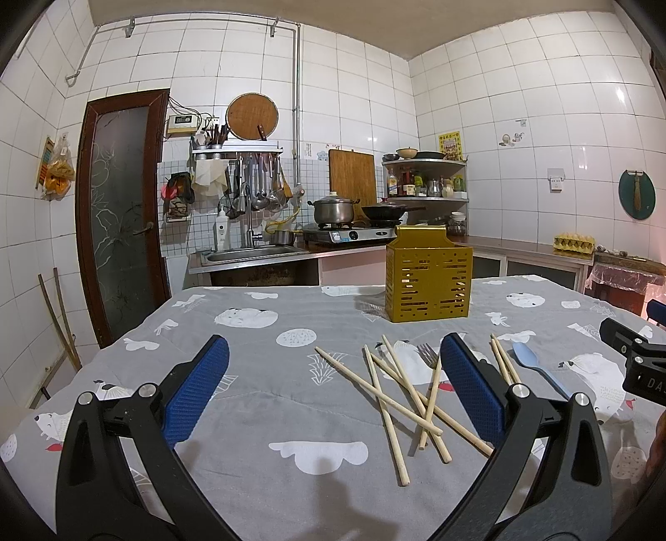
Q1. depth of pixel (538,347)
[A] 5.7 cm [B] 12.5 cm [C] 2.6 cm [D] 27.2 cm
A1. D

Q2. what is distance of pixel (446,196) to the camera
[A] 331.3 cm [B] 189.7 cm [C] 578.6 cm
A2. B

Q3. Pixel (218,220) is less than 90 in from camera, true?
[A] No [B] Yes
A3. B

